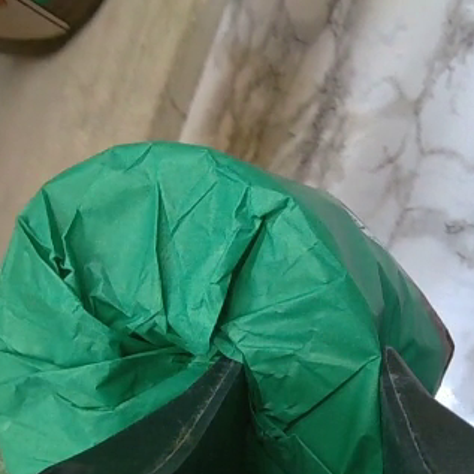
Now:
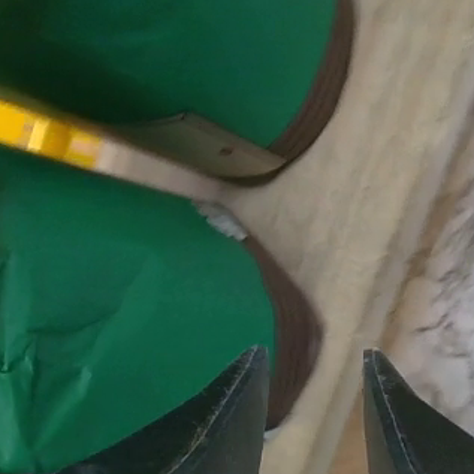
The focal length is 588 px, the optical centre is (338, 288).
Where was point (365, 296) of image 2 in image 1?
hidden
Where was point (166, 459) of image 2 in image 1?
on the gripper
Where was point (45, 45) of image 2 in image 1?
out of view
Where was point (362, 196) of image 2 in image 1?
[139, 53]
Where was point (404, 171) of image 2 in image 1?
[175, 26]
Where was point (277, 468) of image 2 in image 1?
hidden
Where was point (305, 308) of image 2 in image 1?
hidden
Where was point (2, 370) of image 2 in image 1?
out of view
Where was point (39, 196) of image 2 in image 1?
out of view
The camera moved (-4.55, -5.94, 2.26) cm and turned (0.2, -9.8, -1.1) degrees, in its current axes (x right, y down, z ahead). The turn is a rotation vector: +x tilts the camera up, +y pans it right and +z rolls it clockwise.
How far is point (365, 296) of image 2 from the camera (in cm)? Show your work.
In image 1: hidden, so can't triangulate
Estimated depth ≈ 21.3 cm
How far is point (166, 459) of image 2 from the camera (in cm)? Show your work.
In image 1: it moves with the camera, so can't triangulate
Estimated depth ≈ 8.0 cm
